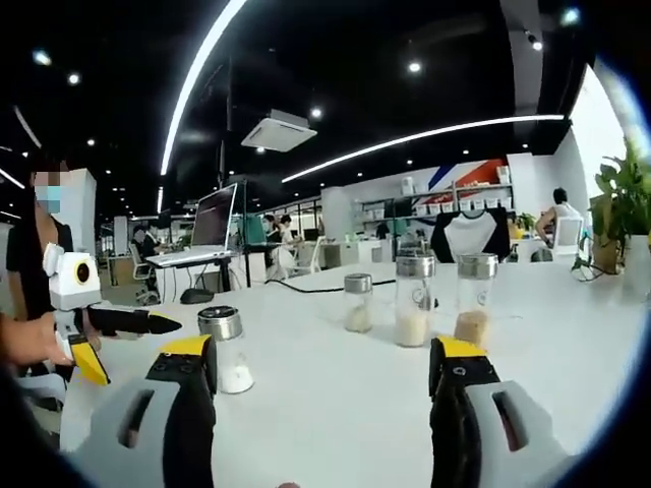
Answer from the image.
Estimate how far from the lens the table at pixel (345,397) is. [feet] 0.5
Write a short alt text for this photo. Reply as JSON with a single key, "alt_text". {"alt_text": "Wide-angle view past two yellow-tipped gripper jaws to glass shakers with metal lids on a white table in an office."}
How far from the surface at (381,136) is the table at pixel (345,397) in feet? 14.9
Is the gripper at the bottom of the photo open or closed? The gripper is open, with a wide gap between its two yellow-tipped jaws.
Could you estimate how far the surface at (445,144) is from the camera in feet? 13.0
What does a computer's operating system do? It manages the computer's hardware and lets other programs run on it.
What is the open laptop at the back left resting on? A raised white stand
